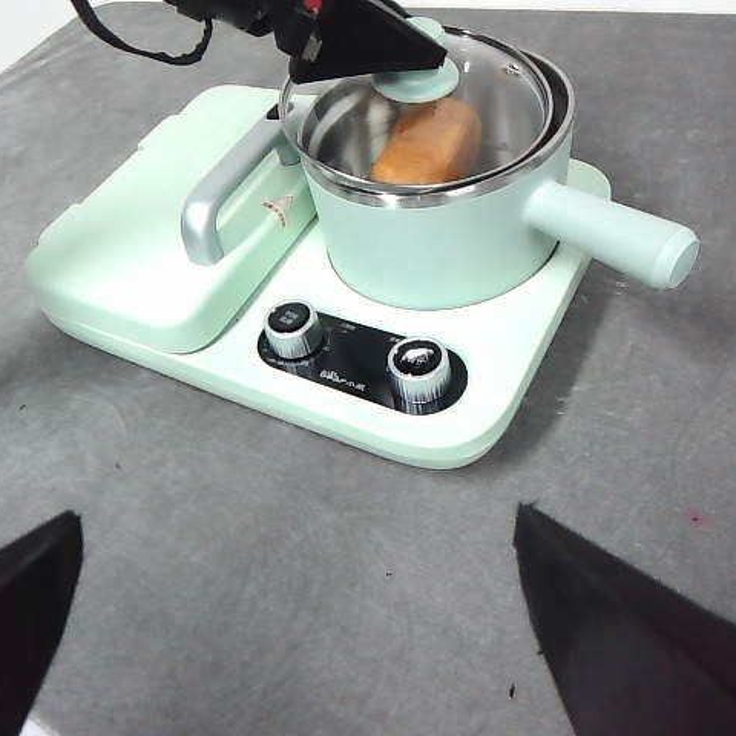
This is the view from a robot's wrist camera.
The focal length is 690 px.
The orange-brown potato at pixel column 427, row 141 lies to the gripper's right.
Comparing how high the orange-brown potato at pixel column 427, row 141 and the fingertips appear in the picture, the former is higher.
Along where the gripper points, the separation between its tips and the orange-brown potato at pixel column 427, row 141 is 12.4in.
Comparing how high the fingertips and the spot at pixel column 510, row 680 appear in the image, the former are higher.
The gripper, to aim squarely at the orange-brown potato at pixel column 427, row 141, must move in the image up.
